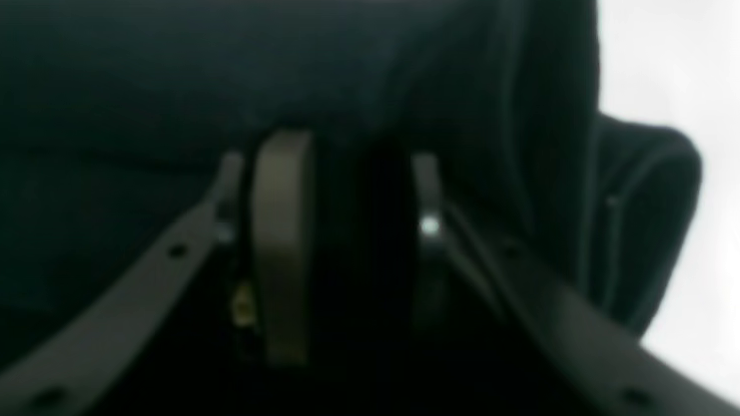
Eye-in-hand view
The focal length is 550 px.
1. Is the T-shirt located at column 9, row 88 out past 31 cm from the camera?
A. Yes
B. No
B
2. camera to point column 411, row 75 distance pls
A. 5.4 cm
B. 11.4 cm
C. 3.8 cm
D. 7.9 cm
B
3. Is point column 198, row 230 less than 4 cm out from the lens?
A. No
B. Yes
A
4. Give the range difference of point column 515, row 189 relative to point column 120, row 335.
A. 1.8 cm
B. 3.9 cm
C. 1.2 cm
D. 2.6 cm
B
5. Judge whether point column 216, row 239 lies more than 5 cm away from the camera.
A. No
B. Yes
B
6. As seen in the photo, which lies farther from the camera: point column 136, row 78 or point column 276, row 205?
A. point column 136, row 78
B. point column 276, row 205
A
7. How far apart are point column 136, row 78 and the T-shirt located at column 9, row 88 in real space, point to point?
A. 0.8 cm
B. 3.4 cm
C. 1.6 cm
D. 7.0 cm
B
